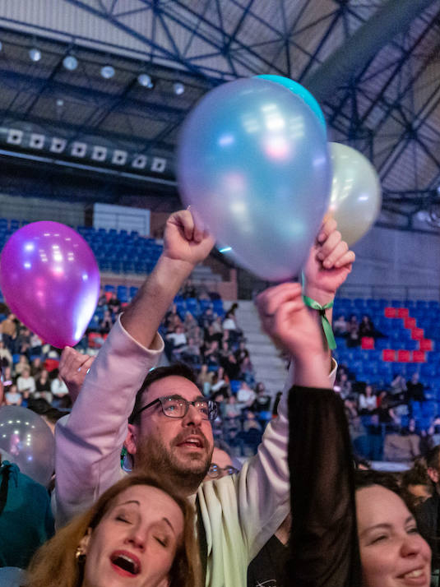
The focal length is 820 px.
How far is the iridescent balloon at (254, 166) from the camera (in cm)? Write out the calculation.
Endpoints: (255, 76), (255, 276)
Real span ≈ 33.7 cm
Apparent span = 276 - 76 = 200 px
Distance from the camera = focal length × real span / apparent span = 820 × 33.7 / 200 = 138.2 cm
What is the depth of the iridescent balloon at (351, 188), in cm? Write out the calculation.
Endpoints: (352, 147), (351, 246)
Real span ≈ 27.1 cm
Apparent span = √((352 - 351)² + (246 - 147)²) = 99 px
Distance from the camera = focal length × real span / apparent span = 820 × 27.1 / 99 = 224.5 cm
